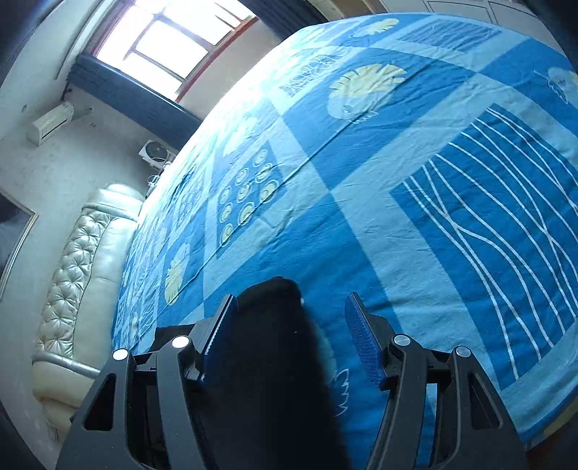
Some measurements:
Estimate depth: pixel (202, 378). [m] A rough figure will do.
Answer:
I'd estimate 0.06 m.
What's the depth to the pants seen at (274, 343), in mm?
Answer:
The depth is 138 mm.
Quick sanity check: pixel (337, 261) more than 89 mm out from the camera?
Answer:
Yes.
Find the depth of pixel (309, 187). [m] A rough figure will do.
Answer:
It's about 0.23 m away.
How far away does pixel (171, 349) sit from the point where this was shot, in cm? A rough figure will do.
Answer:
About 7 cm.
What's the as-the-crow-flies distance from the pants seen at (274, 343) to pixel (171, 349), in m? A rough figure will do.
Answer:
Roughly 0.08 m in a straight line.
